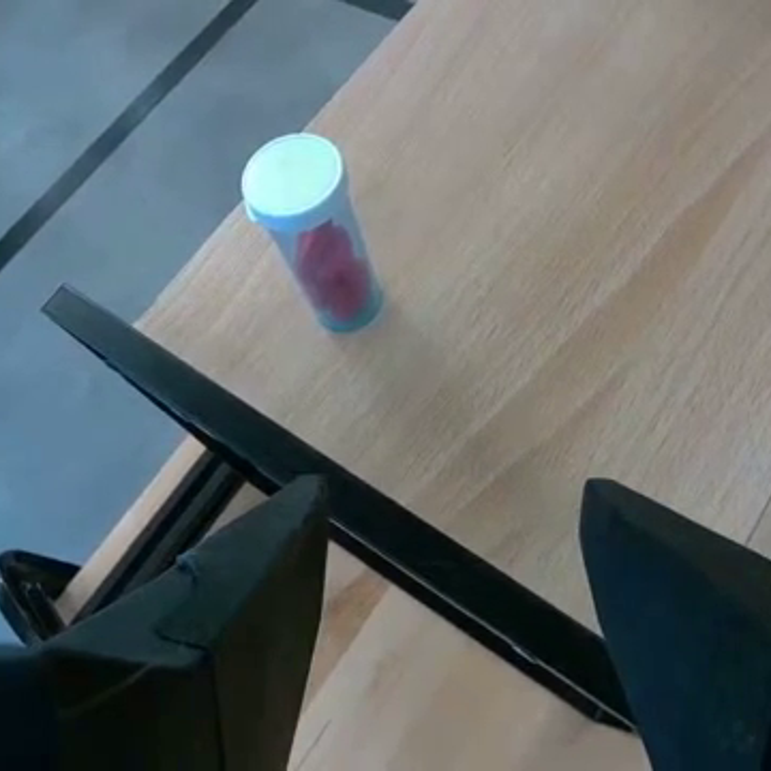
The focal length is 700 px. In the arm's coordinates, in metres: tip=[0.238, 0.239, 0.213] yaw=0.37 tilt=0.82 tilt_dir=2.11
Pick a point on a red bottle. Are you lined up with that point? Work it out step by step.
Red bottle: at (315, 238)
Where the gripper would land if lowered straight down: (492, 574)
Offset right in the image ≈ -0.038 m
Offset up in the image ≈ 0.081 m
Image right, in the arm's axes = (cos(yaw), sin(yaw)) = (cos(0.37), sin(0.37)) = (0.932, 0.362)
Image up, in the arm's axes = (-sin(yaw), cos(yaw)) = (-0.362, 0.932)
Move = offset right * image right + offset up * image up = -0.038 * (0.932, 0.362) + 0.081 * (-0.362, 0.932) = (-0.065, 0.062) m
Goal = tip + move = (0.238, 0.239) + (-0.065, 0.062) = (0.173, 0.301) m
Length of the move = sqrt((-0.065)^2 + 0.062^2) = 0.090 m
Lined up (within 0.02 m)? 0.090 >= 0.02, so no
